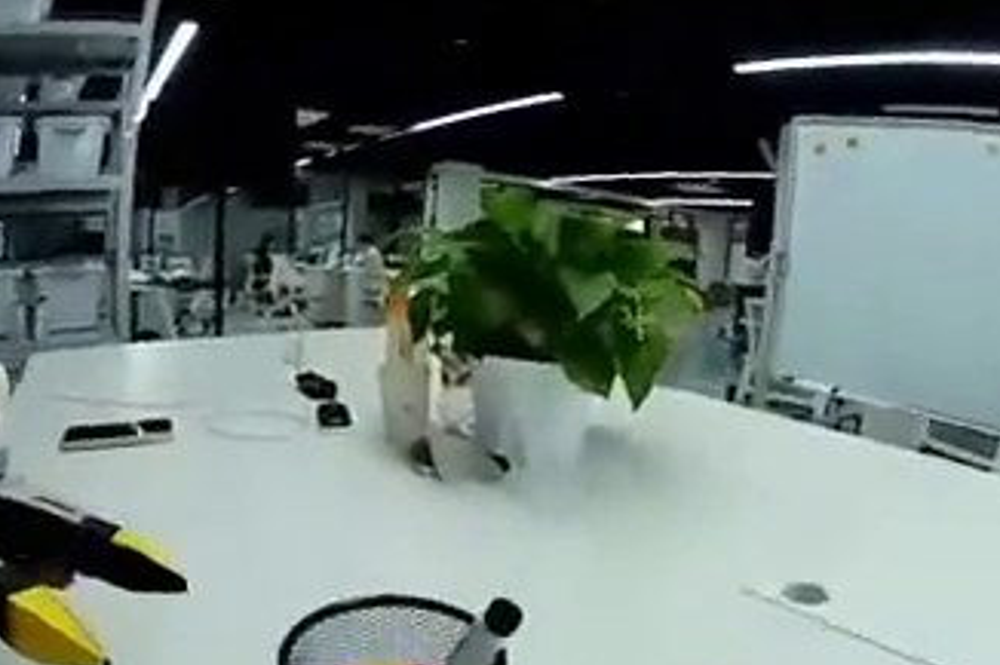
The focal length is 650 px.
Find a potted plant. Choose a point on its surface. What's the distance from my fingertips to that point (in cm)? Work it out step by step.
Where the fingertips would meet: pixel (580, 653), depth ≈ 12.8 cm
Potted plant: pixel (553, 292), depth ≈ 70.3 cm
Ahead = object depth - fingertip depth = 70.3 - 12.8 = 57.5 cm
Right of the fingertips ≈ 1.9 cm
Down from the fingertips ≈ -16.1 cm
Total distance = √(ahead² + right² + down²) = √(57.5² + 1.9² + (-16.1)²) = 59.7 cm
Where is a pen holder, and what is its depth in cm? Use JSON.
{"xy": [348, 642], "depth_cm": 26.4}
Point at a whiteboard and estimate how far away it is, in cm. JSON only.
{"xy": [943, 246], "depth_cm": 109.9}
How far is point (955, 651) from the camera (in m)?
0.385
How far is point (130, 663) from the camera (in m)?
0.334
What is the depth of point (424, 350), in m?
0.874
